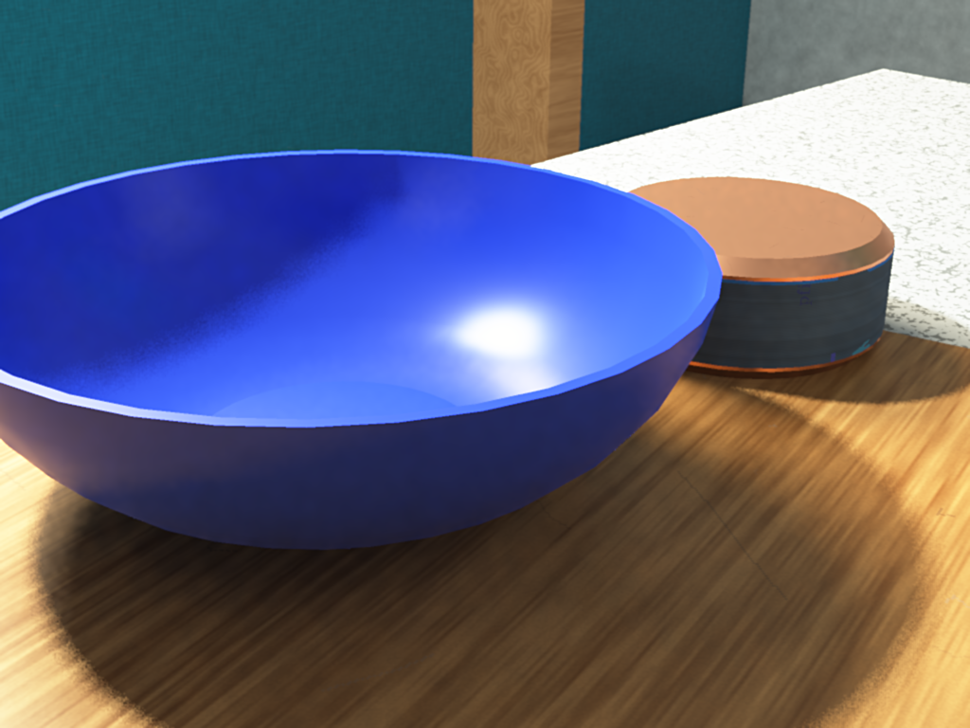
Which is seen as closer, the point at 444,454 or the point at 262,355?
the point at 444,454

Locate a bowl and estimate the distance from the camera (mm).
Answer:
(339, 336), 384 mm

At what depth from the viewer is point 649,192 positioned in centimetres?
42.2

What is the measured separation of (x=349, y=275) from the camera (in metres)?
0.393

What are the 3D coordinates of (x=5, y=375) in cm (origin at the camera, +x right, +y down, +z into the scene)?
(-8.7, 0.2, 25.5)

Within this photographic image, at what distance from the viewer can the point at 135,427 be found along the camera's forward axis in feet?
0.792

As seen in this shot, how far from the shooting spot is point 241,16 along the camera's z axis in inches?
117.95

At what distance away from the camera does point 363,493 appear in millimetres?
250

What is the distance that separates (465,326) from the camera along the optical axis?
38.1 cm

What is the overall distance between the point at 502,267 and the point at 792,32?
13.271ft

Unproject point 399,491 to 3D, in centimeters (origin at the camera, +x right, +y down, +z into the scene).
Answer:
(-1.5, 2.3, 25.1)

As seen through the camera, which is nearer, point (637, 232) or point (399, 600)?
point (399, 600)

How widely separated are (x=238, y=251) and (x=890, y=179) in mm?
295

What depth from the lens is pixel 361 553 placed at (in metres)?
0.299

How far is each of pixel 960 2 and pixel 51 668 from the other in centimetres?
393.6

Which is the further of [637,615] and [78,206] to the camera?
[78,206]

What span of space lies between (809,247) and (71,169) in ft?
8.650

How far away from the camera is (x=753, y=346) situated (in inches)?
14.75
